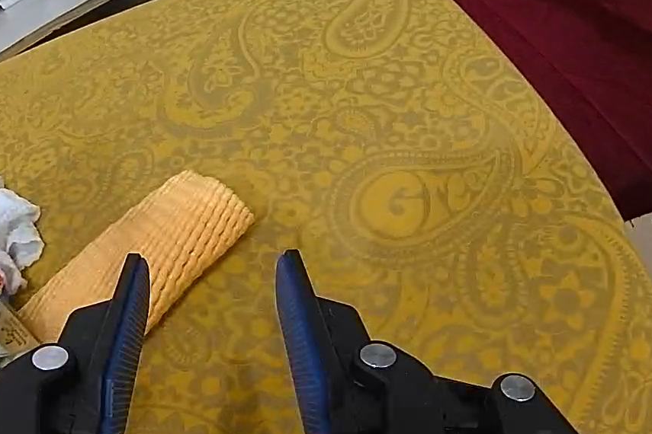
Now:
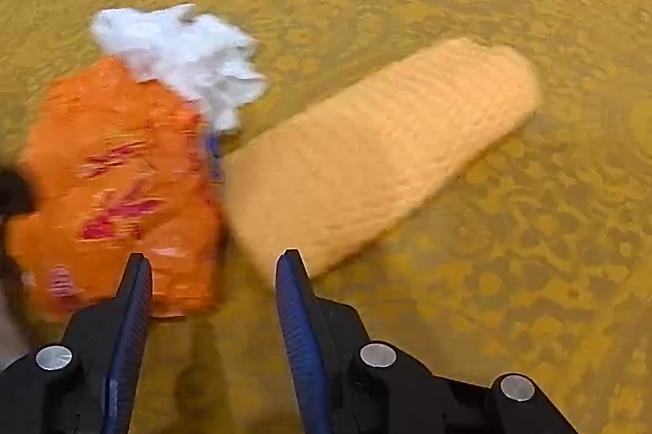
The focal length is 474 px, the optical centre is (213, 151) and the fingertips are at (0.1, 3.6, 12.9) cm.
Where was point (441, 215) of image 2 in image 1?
[169, 334]
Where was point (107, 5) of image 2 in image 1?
out of view
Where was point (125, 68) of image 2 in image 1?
out of view
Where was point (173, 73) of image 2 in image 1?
out of view
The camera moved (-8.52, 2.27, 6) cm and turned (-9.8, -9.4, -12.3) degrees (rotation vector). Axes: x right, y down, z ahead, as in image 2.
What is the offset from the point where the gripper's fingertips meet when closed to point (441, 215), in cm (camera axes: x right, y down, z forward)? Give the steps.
Match in image 1: (169, 334)
Lens distortion: too large to triangulate
Estimated depth ≈ 16.3 cm
Right of the camera ≈ 8.6 cm
Down from the camera ≈ 2.4 cm
Offset = (right, down, depth) - fingertips = (8.6, 2.4, 16.3) - (0.1, 3.6, 12.9) = (8.5, -1.2, 3.4) cm
Is that point where the fingertips would close? no
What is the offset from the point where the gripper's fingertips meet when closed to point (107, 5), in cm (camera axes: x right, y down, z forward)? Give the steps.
Match in image 1: out of view, so can't triangulate
Estimated depth ≈ 33.2 cm
Right of the camera ≈ -7.8 cm
Down from the camera ≈ -10.8 cm
Offset = (right, down, depth) - fingertips = (-7.8, -10.8, 33.2) - (0.1, 3.6, 12.9) = (-7.9, -14.4, 20.3) cm
Is that point where the fingertips would close? no
